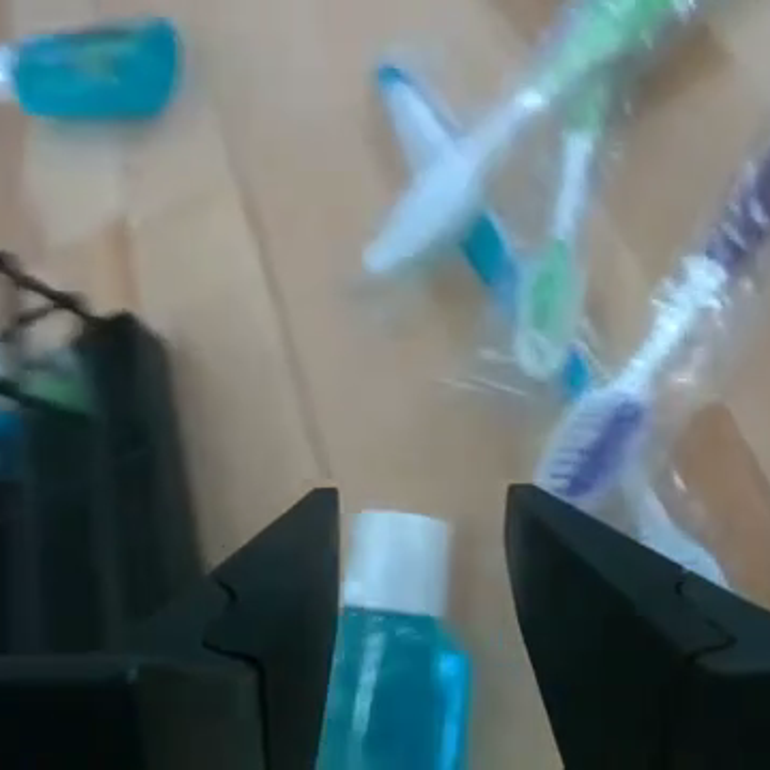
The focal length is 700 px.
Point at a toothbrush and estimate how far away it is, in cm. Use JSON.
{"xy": [602, 430], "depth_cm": 14.2}
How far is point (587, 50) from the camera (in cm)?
15.7
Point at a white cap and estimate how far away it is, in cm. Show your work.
Position in the image: (401, 542)
Endpoints: (392, 609), (405, 514)
Size in pixels = sqrt((405 - 392)^2 + (609 - 514)^2) = 96 px
Actual size ≈ 1.9 cm
Depth = focal length * actual size / size in pixels = 700 * 1.9 / 96 = 13.9 cm
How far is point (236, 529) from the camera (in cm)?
17.7
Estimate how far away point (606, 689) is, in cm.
7.2
